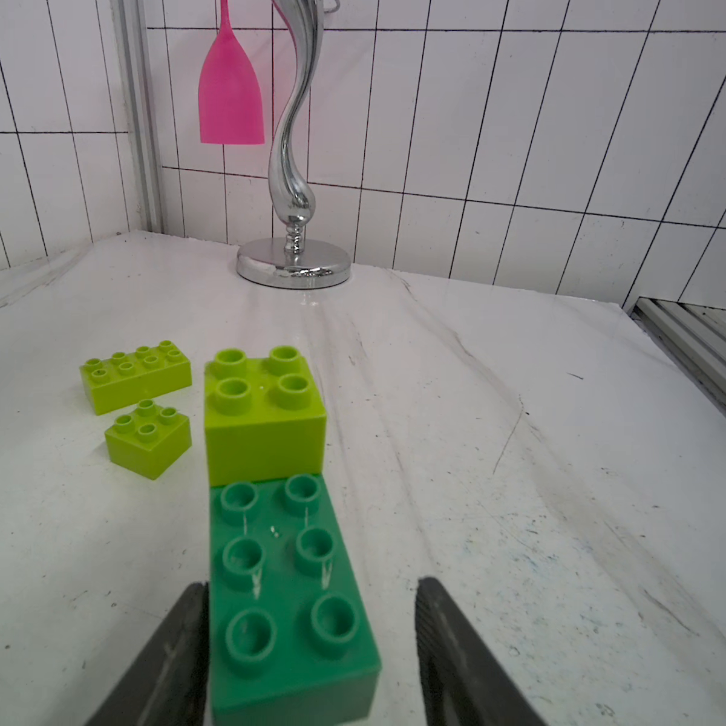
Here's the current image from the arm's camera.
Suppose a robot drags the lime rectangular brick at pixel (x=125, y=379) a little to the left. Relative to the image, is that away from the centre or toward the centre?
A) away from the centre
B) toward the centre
A)
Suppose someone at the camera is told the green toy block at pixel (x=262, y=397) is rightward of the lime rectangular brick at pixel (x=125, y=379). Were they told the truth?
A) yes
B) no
A)
